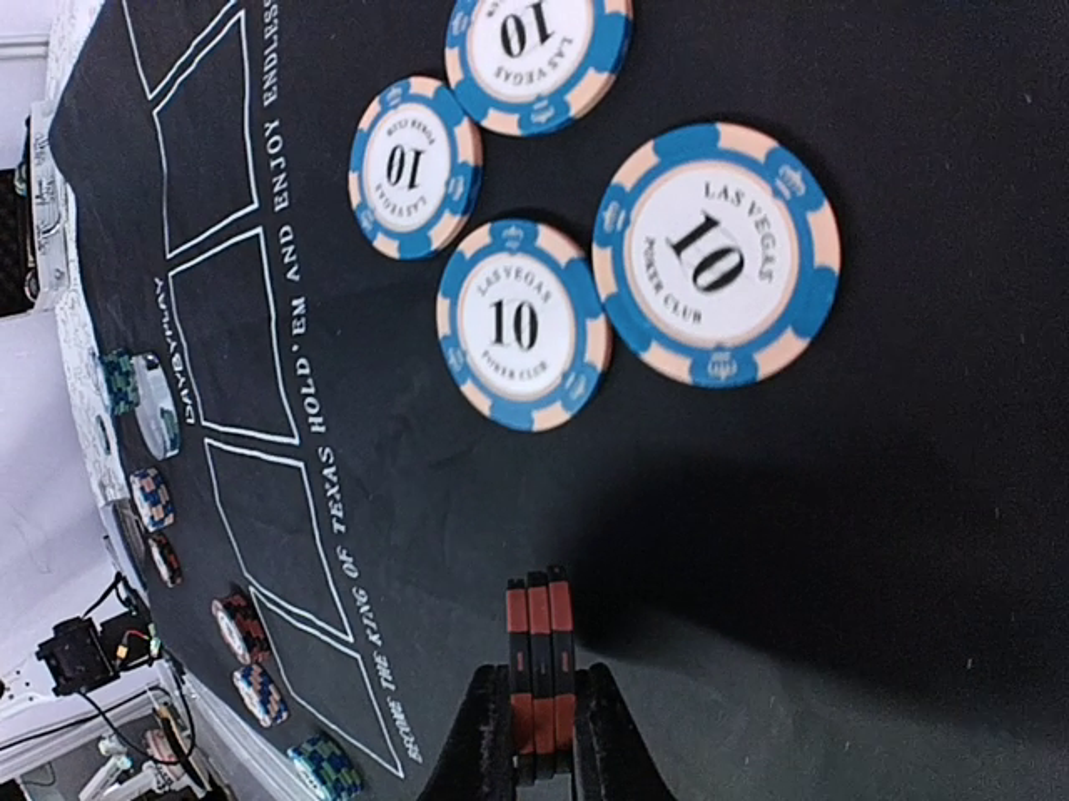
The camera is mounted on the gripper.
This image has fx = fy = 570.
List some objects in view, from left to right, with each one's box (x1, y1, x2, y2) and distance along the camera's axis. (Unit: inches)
blue and white poker chip: [129, 467, 175, 532], 11.8 in
blue and white poker chip: [232, 664, 289, 728], 10.7 in
blue and white poker chip: [349, 77, 483, 260], 4.3 in
blue and white poker chip: [438, 219, 611, 432], 4.1 in
blue and white poker chip: [446, 0, 633, 137], 3.6 in
blue and white poker chip: [593, 123, 842, 389], 3.1 in

